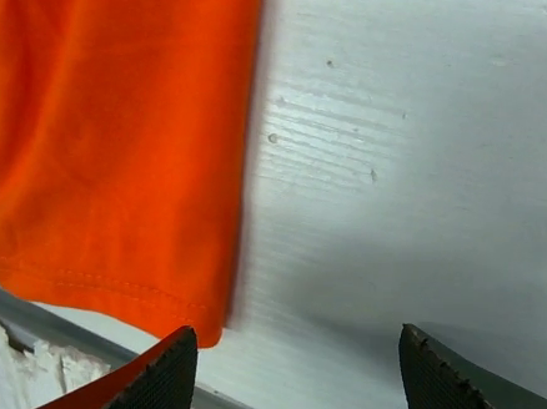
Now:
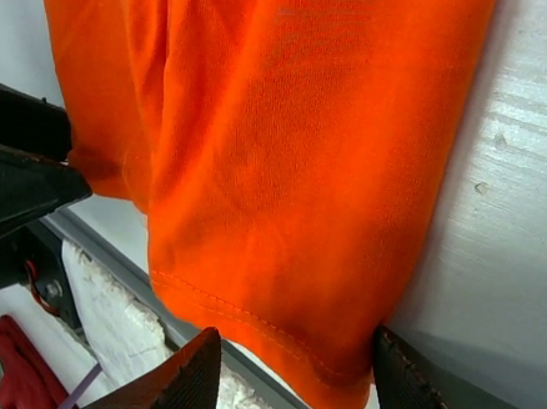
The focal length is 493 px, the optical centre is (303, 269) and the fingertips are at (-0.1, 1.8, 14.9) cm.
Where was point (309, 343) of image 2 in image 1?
[164, 289]
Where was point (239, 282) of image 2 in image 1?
[86, 251]
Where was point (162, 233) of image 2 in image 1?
[0, 215]
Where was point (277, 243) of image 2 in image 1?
[119, 208]
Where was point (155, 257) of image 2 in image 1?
out of view
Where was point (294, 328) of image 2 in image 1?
[147, 280]
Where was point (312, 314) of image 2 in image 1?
[161, 265]
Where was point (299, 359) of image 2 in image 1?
[155, 306]
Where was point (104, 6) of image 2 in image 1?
out of view
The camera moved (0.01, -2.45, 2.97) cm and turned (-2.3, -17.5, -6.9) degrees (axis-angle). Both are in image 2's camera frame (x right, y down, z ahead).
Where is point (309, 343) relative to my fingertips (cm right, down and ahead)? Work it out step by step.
In image 1: (164, 289)
Lens distortion: small
Without the rotation = (164, 289) rotated by (2.3, 17.5, 6.9) degrees = (318, 261)
Disparity in y = 261 − 343 = -82 px
Pixels from centre = 261 − 269 = -8 px
Depth = (focal length × move down − pixels from centre × move ahead) ÷ disparity = (493 × (-2.45) − (-8) × 2.97) ÷ (-82) = (-1207.85 − (-23.76)) ÷ (-82) = -1184.09 ÷ (-82) = 14.4 cm
Right of the camera = (x − centre x) × depth ÷ focal length = (309 − 303) × 14.4 ÷ 493 = 0.2 cm
Down from the camera = (y − centre y) × depth ÷ focal length = (343 − 269) × 14.4 ÷ 493 = 2.2 cm
From the fingertips = (right, down, depth) − fingertips = (0.2, 2.2, 14.4) − (-0.1, 1.8, 14.9) = (0.3, 0.4, -0.5) cm
Would closing now pinch that exact spot? yes
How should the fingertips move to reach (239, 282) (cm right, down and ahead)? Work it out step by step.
In image 1: (86, 251)
Lens distortion: small
Without the rotation = (86, 251) rotated by (2.3, 17.5, 6.9) degrees = (253, 218)
Disparity in y = 218 − 282 = -64 px
Pixels from centre = 218 − 269 = -51 px
Depth = (focal length × move down − pixels from centre × move ahead) ÷ disparity = (493 × (-2.45) − (-51) × 2.97) ÷ (-64) = (-1207.85 − (-151.47)) ÷ (-64) = -1056.38 ÷ (-64) = 16.5 cm
Right of the camera = (x − centre x) × depth ÷ focal length = (239 − 303) × 16.5 ÷ 493 = -2.1 cm
Down from the camera = (y − centre y) × depth ÷ focal length = (282 − 269) × 16.5 ÷ 493 = 0.4 cm
From the fingertips = (right, down, depth) − fingertips = (-2.1, 0.4, 16.5) − (-0.1, 1.8, 14.9) = (-2.0, -1.4, 1.6) cm
Would closing now pinch that exact spot? no
